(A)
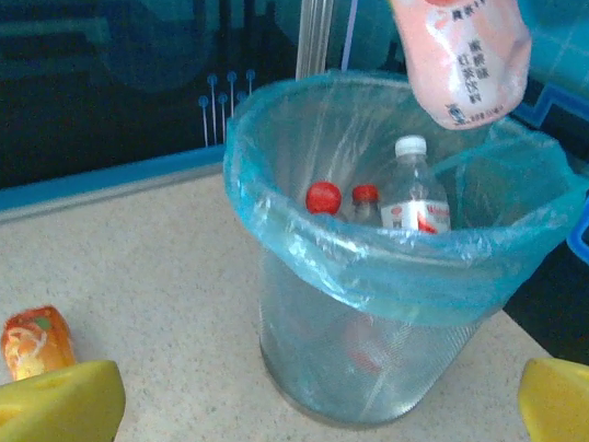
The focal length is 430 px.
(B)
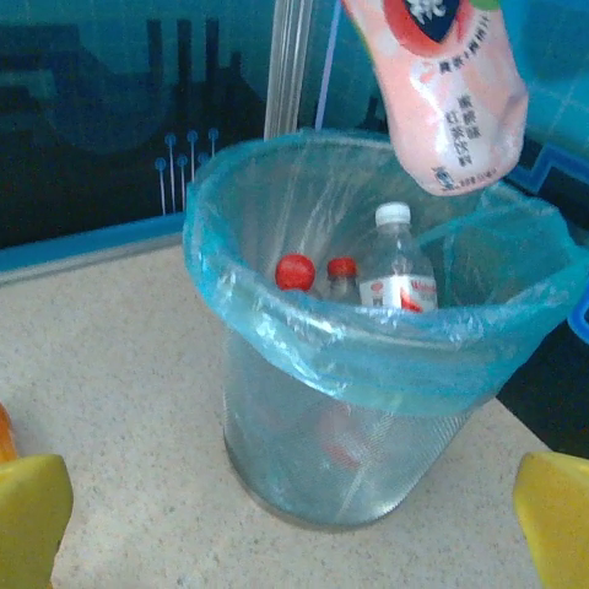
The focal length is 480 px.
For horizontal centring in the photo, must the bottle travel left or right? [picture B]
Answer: left
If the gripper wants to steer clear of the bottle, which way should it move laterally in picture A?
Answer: left
